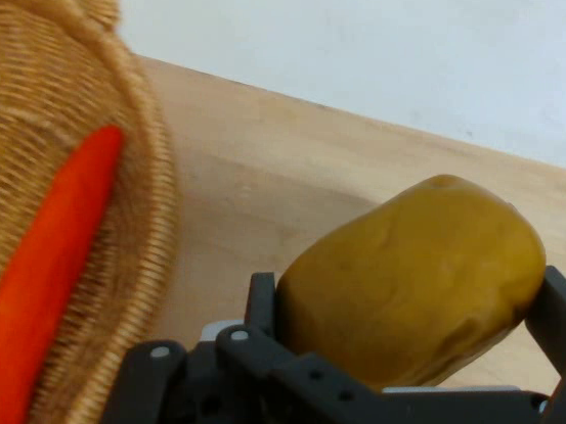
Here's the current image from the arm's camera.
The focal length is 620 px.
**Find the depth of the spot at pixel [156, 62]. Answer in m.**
approx. 0.338 meters

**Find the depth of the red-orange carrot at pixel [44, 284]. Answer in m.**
approx. 0.268 meters

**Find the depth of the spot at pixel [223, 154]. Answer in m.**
approx. 0.316 meters

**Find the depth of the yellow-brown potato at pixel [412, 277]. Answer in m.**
approx. 0.157 meters

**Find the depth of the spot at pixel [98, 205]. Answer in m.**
approx. 0.290 meters

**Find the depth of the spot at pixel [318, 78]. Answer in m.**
approx. 0.325 meters

